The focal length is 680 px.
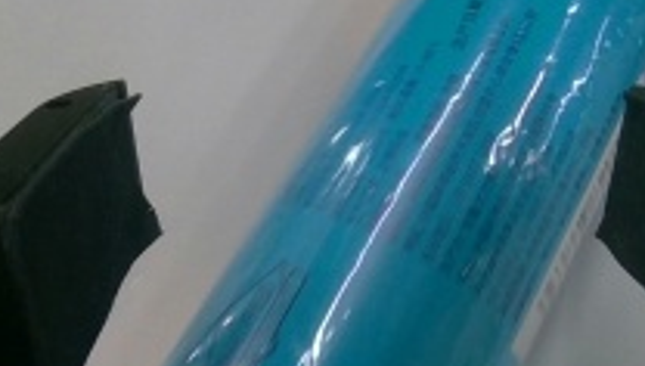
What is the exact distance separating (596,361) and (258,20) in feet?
0.403

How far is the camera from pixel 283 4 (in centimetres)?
18.6

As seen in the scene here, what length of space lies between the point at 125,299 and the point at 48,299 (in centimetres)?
8.3

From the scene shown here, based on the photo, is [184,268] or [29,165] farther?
[184,268]

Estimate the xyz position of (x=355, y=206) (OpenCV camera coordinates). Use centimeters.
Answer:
(0.6, 0.4, 11.5)

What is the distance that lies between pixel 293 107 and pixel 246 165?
0.065 ft

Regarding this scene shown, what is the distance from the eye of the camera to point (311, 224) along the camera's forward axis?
0.116 m

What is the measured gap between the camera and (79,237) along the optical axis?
0.295 feet

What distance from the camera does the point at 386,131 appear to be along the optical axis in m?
0.119

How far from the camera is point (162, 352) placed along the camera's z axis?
0.523ft

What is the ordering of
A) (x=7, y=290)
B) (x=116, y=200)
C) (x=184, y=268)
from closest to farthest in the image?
(x=7, y=290) < (x=116, y=200) < (x=184, y=268)

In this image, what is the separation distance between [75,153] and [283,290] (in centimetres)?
4.1

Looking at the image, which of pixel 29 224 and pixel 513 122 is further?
pixel 513 122

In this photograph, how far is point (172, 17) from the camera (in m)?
0.186

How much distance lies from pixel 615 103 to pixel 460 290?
0.041 meters

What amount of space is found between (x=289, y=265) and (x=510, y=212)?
0.129 feet

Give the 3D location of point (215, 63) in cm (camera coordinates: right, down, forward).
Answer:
(-2.8, -3.2, 18.1)

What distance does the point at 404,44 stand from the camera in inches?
4.81

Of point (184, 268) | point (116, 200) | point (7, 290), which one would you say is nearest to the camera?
point (7, 290)

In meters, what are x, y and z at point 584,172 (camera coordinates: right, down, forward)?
(0.044, -0.002, 0.111)

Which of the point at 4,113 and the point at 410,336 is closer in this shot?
the point at 410,336

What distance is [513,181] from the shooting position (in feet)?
0.384

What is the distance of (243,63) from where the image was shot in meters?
0.181
